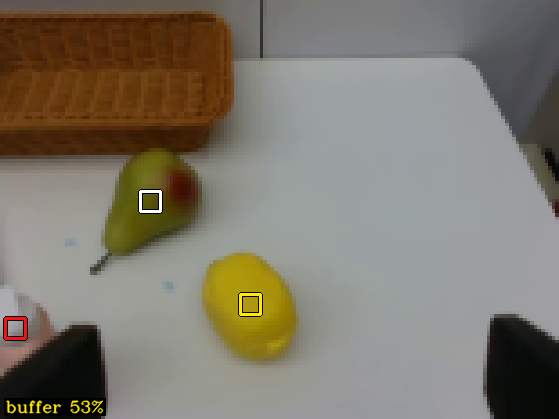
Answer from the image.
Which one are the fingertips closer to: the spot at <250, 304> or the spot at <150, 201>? The spot at <250, 304> is the closer one.
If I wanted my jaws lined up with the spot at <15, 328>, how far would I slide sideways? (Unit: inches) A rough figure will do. 6 inches left, more or less.
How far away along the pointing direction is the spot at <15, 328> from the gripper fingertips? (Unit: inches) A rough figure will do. About 6 inches, forward only.
